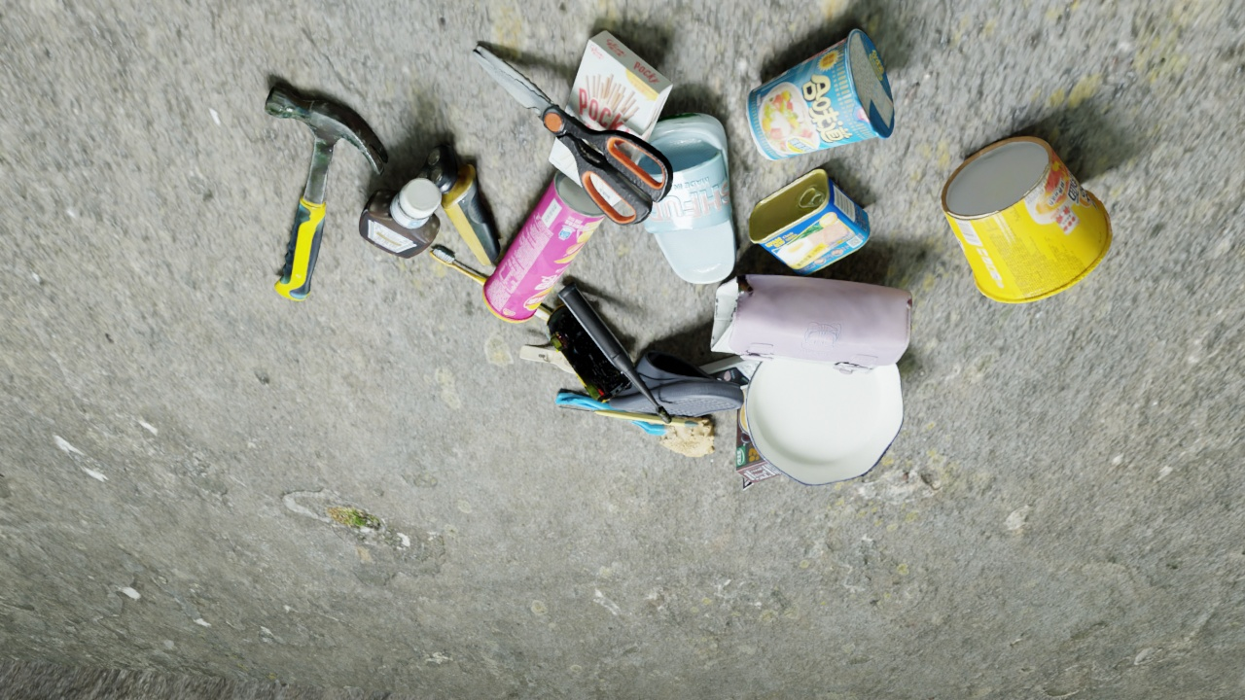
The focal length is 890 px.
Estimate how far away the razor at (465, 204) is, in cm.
98.6
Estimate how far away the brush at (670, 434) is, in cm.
131.9
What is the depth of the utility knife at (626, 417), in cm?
125.2
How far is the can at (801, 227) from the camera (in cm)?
95.2
